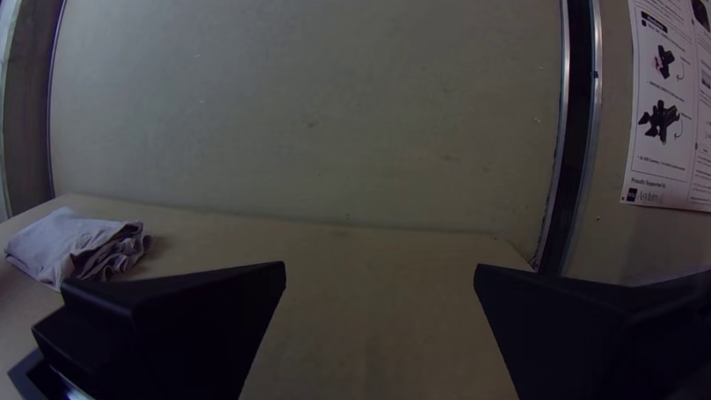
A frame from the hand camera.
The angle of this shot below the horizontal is 16°.
